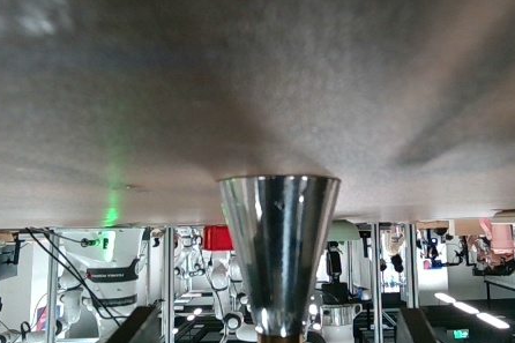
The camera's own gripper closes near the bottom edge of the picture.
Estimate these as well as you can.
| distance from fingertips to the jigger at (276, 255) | 0.045 metres |
